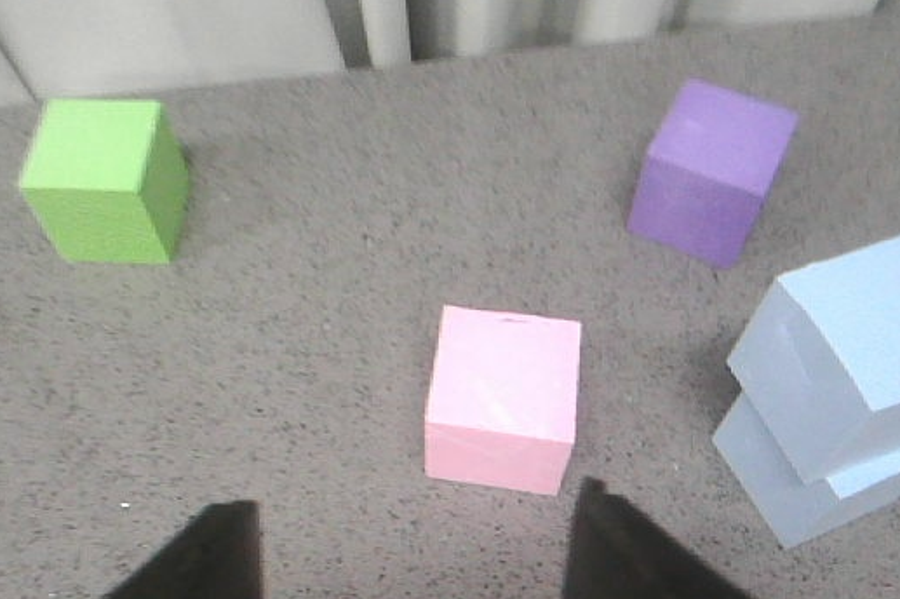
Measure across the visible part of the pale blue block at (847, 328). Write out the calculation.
Physical size ≈ 7.9 cm
Opposite edges: (822, 261), (893, 449)
Apparent size = sqrt((893 - 822)^2 + (449 - 261)^2) = 201 px
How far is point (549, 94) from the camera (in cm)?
53.5
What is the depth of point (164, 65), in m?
0.536
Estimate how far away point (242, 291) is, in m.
0.464
